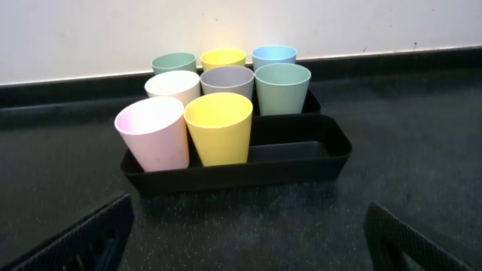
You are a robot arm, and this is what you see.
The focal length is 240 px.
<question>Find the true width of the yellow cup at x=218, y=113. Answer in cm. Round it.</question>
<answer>6 centimetres</answer>
